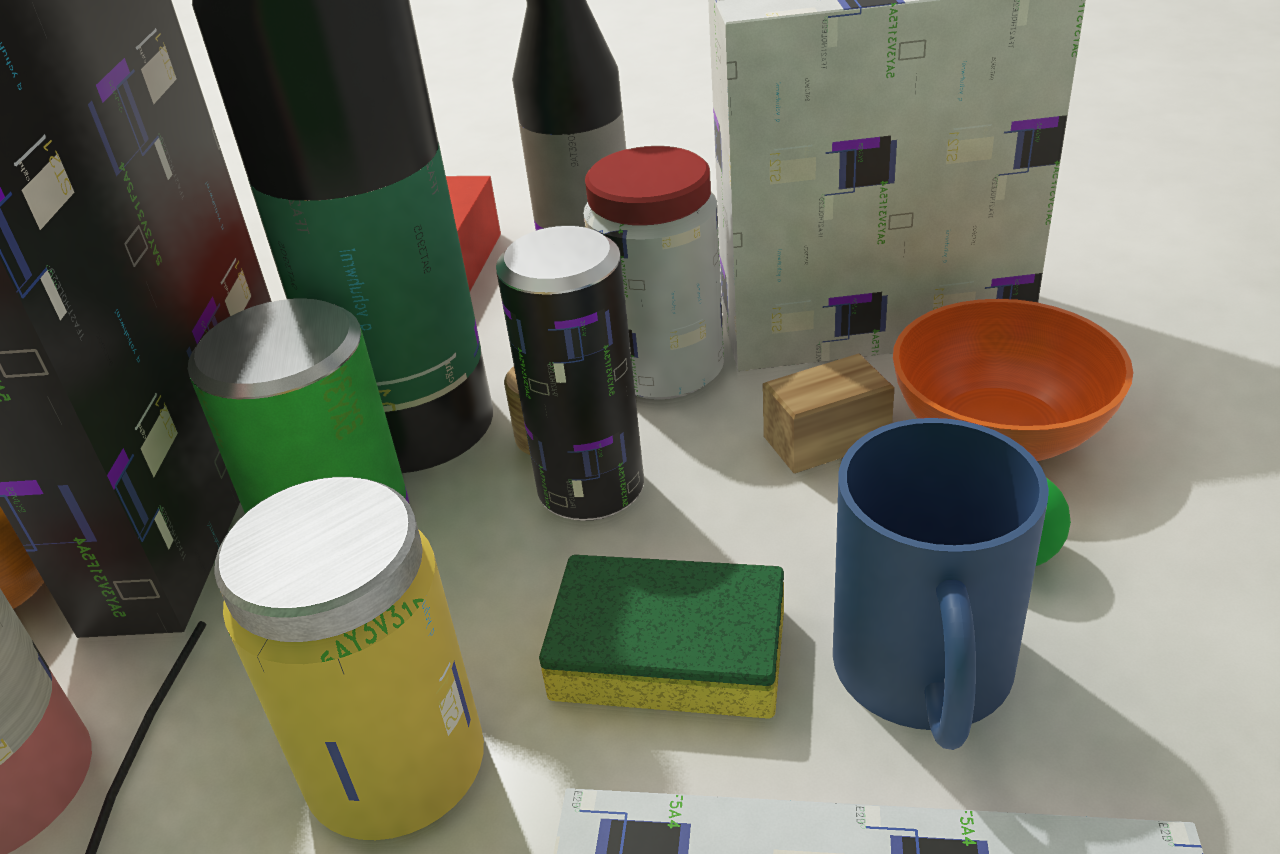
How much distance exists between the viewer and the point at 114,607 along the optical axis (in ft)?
1.609

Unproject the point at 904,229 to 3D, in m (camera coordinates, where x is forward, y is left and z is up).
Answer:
(0.577, -0.137, 0.102)

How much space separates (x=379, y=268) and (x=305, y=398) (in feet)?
0.253

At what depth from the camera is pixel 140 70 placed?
49.2cm

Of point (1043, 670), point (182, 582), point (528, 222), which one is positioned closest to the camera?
point (1043, 670)

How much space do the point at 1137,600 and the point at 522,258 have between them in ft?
0.970

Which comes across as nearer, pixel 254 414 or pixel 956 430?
pixel 956 430

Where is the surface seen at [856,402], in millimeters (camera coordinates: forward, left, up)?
(538, -104, 12)

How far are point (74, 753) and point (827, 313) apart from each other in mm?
410

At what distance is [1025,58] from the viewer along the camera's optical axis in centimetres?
52.7

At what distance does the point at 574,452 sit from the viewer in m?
0.506

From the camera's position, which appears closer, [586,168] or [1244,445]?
[1244,445]

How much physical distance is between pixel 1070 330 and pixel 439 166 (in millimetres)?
323

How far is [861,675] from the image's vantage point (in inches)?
16.89

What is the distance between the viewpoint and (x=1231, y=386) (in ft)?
1.893

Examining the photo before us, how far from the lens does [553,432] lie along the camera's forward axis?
1.645 feet

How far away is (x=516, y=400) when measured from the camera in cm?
55.8
